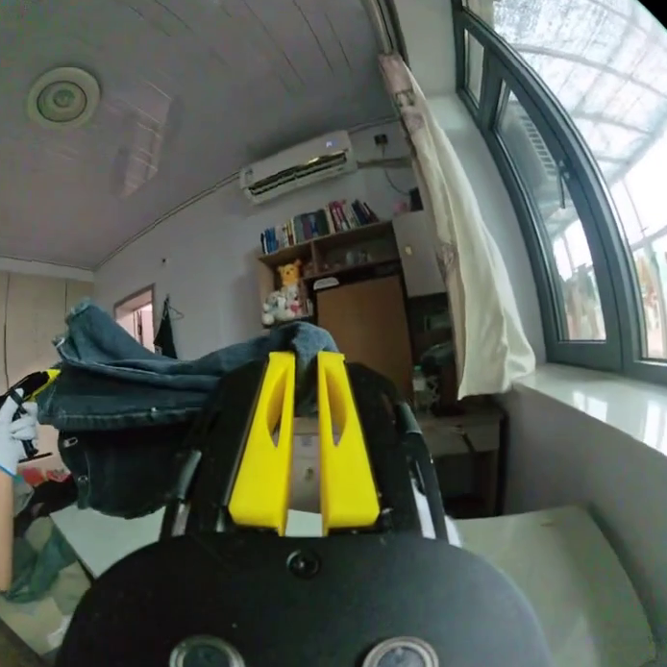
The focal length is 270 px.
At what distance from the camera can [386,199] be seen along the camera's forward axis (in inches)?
68.98

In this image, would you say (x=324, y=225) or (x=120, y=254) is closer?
(x=324, y=225)

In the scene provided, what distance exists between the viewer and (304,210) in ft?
6.502

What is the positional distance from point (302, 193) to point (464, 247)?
1.464 metres

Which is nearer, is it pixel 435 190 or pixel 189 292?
pixel 435 190

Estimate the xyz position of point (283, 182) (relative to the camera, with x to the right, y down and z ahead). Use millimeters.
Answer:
(-376, -1197, 1935)

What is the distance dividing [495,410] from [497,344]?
35.0 centimetres

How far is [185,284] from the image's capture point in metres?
2.408

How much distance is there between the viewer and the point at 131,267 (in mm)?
2794

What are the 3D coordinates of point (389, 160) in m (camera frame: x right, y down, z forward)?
(0.425, -1.260, 1.742)

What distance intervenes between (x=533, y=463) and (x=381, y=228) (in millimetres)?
1453

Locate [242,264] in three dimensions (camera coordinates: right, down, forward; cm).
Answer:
(-75.9, -59.0, 217.1)

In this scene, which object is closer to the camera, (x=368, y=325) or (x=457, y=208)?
(x=457, y=208)

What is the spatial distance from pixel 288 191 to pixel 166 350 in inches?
74.05

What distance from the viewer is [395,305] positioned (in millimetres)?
1469

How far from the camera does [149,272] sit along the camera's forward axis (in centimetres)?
264.3

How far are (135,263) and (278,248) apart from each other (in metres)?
2.252

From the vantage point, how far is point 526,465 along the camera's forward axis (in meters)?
0.781

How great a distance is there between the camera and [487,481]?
109.7cm

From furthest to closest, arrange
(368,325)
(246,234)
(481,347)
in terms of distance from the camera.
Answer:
1. (246,234)
2. (368,325)
3. (481,347)

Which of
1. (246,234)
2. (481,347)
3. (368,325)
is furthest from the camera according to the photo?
(246,234)

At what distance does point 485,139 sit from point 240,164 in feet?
6.447

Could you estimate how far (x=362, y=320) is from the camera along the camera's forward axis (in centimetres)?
151.3
